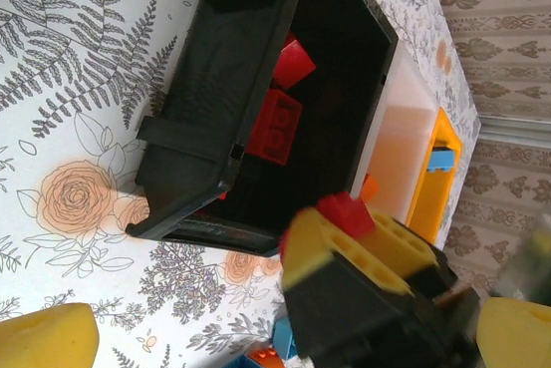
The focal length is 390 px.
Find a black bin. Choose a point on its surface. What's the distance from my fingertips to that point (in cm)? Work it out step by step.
Where the fingertips would meet: pixel (286, 318), depth ≈ 9.4 cm
Black bin: pixel (206, 168), depth ≈ 17.9 cm
Forward = object depth - fingertip depth = 17.9 - 9.4 = 8.5 cm
Right of the fingertips ≈ -3.5 cm
Down from the fingertips ≈ -3.8 cm
Straight-line distance = √(forward² + right² + down²) = √(8.5² + (-3.5)² + (-3.8)²) = 9.9 cm
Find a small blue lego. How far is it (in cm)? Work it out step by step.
Pixel: (283, 342)
Opposite edges: (278, 320), (288, 359)
Size in pixels = √((288 - 278)² + (359 - 320)²) = 40 px
Physical size ≈ 3.6 cm
Depth = focal length · physical size / size in pixels = 390 · 3.6 / 40 = 35.1 cm
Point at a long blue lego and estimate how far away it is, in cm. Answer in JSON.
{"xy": [442, 158], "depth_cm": 43.3}
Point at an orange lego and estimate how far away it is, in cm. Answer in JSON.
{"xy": [268, 359], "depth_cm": 34.7}
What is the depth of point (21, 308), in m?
0.192
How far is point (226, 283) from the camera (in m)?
0.306
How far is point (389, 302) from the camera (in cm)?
15.2
